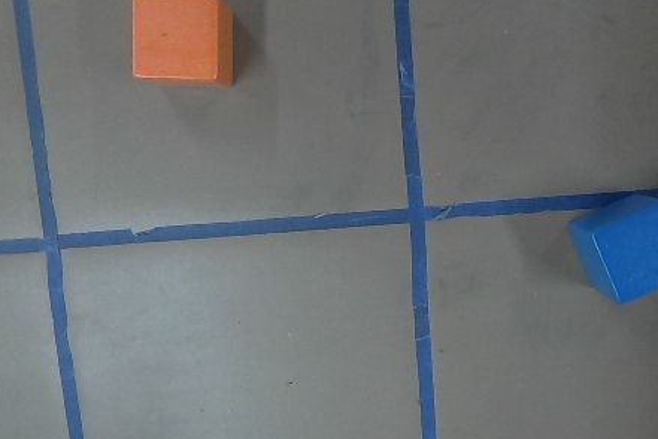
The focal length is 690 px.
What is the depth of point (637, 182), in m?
0.45
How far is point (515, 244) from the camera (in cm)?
46.1
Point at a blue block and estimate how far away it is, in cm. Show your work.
Position in the image: (631, 245)
Edge pixels: (614, 204), (650, 292)
Apparent span = √((650 − 614)² + (292 − 204)²) = 95 px
Actual span ≈ 6.1 cm
Depth = focal length × actual span / apparent span = 690 × 6.1 / 95 = 44.3 cm
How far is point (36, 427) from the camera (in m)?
0.48
